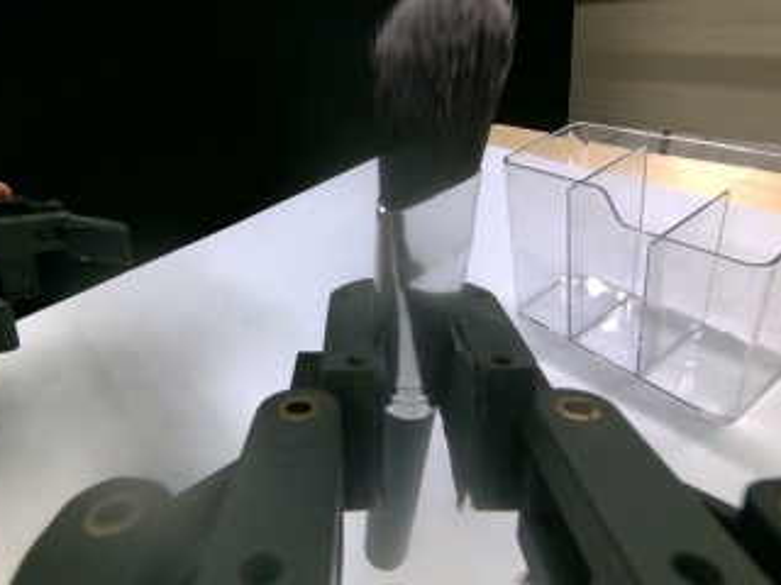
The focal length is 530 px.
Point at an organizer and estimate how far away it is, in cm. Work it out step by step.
Position in the image: (655, 193)
Opposite edges: (614, 365), (688, 140)
Span in the image = sqrt((688 - 614)**2 + (365 - 140)**2) = 237 px
Actual span ~ 11.3 cm
Distance from the camera = focal length * actual span / span in the image = 530 * 11.3 / 237 = 25.3 cm
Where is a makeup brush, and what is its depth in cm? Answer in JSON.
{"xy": [445, 42], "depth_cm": 6.4}
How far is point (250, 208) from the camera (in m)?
0.85
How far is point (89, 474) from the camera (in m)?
0.29
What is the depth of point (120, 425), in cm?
32.0
